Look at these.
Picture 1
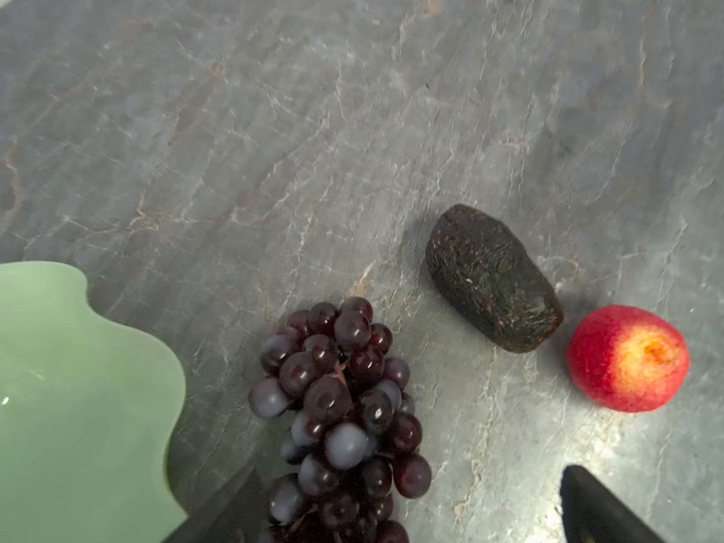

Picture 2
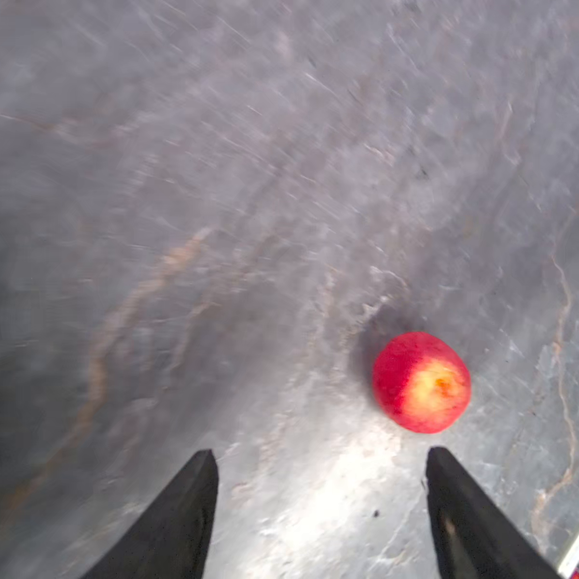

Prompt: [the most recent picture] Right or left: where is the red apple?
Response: Right.

